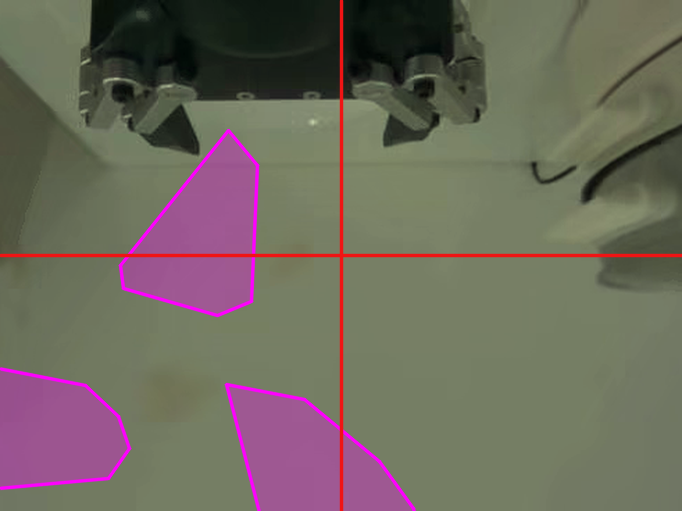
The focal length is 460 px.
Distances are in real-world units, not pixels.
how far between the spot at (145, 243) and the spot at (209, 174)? 13.4 cm
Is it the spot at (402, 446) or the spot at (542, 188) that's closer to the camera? the spot at (402, 446)
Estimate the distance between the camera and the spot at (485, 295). 62.9 cm
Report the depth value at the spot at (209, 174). 65.4 cm
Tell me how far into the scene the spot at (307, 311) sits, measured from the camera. 61.3 cm
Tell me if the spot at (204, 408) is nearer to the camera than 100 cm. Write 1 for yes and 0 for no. 1
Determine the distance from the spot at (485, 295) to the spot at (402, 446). 22.5 cm
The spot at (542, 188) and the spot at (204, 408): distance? 55.4 cm
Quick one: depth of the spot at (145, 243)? 62.7 cm
